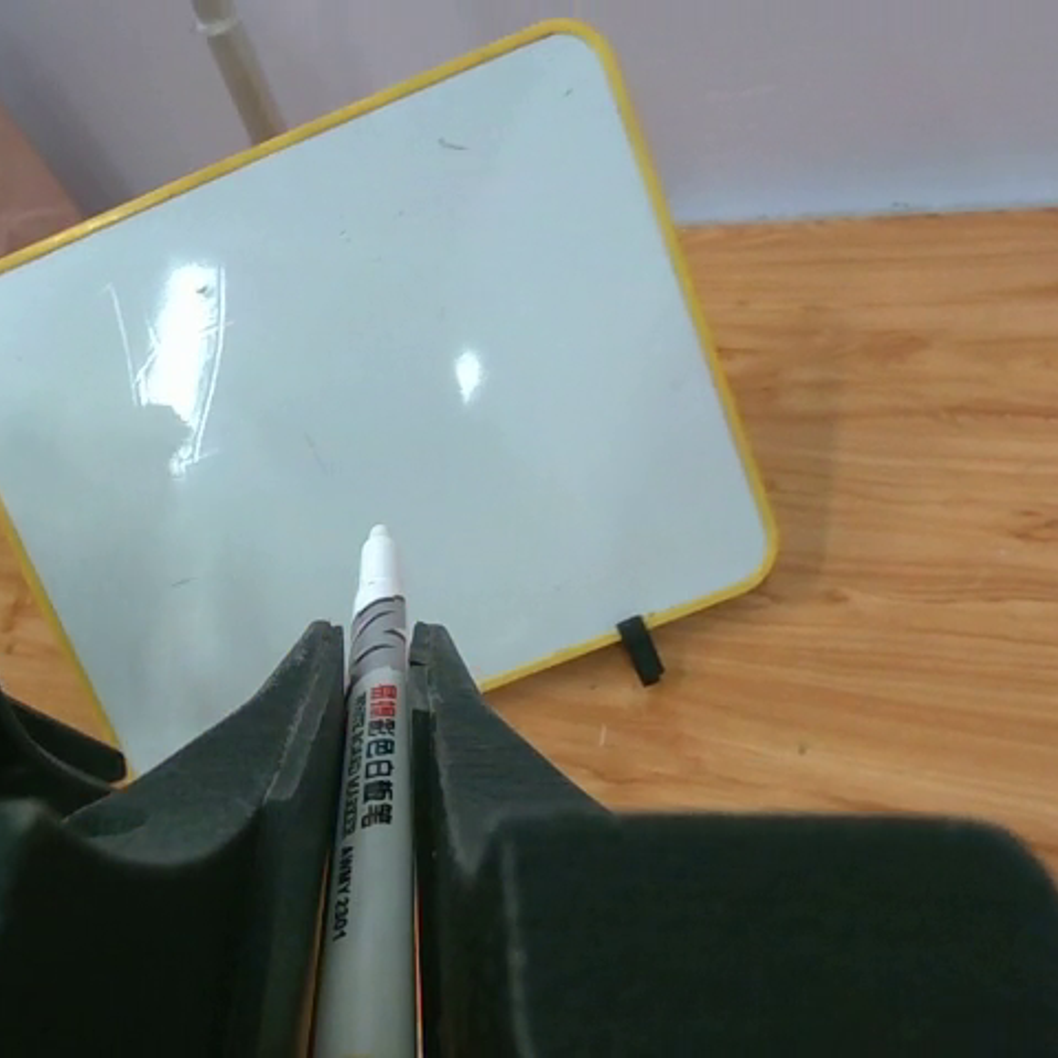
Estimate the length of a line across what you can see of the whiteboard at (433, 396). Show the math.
Physical size: about 34.0 cm
Opposite edges: (30, 569), (686, 288)
Apparent size = sqrt((686 - 30)^2 + (569 - 288)^2) = 714 px
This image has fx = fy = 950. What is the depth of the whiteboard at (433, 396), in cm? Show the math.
Distance from the camera = focal length * physical size / apparent size = 950 * 34.0 / 714 = 45.2 cm
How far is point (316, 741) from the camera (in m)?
0.100
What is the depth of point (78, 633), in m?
0.469
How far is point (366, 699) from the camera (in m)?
0.128
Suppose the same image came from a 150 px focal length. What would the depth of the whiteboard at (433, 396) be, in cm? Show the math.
Distance from the camera = focal length * physical size / apparent size = 150 * 34.0 / 714 = 7.1 cm
